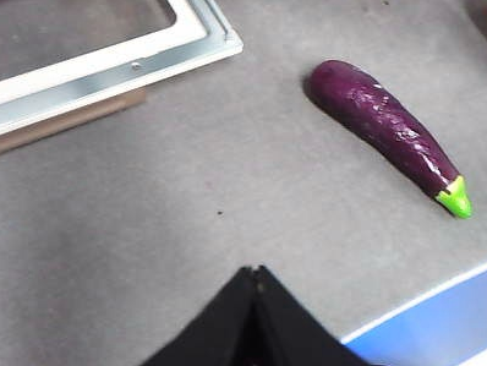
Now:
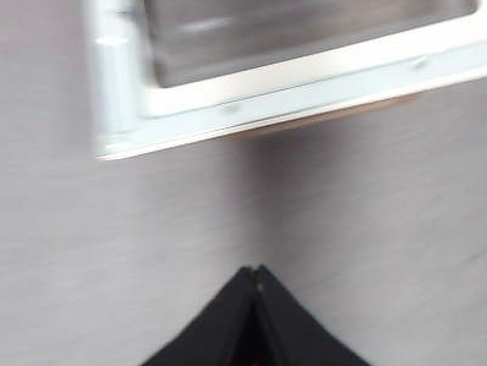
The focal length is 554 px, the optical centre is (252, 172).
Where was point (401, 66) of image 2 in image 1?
[122, 70]
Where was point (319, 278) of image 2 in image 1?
[84, 269]
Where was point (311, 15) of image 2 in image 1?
[38, 44]
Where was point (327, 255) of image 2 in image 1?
[88, 247]
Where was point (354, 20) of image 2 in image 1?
[79, 45]
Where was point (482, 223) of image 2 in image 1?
[217, 191]
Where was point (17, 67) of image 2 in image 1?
out of view
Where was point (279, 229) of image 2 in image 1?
[37, 235]
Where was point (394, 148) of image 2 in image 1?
[134, 145]
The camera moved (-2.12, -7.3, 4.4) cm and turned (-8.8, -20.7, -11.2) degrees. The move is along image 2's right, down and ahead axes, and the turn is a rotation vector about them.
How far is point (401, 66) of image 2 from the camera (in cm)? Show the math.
Same point in image 1: (122, 70)
Lens distortion: small
With the camera's turn undone = (122, 70) rotated by (8.8, 20.7, 11.2) degrees = (354, -24)
Parallax in y = -24 - 66 = -90 px
Pixels from centre = -24 - 172 = -196 px
Depth = (focal length * move down - pixels from centre * move ahead) / parallax = (554 * (-7.3) - (-196) * 4.4) / (-90) = (-4044.2 - (-862.4)) / (-90) = -3181.8 / (-90) = 35.4 cm
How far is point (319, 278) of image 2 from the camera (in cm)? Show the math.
Same point in image 1: (84, 269)
Lens distortion: small
With the camera's turn undone = (84, 269) rotated by (8.8, 20.7, 11.2) degrees = (282, 167)
Parallax in y = 167 - 278 = -111 px
Pixels from centre = 167 - 172 = -5 px
Depth = (focal length * move down - pixels from centre * move ahead) / parallax = (554 * (-7.3) - (-5) * 4.4) / (-111) = (-4044.2 - (-22)) / (-111) = -4022.2 / (-111) = 36.2 cm
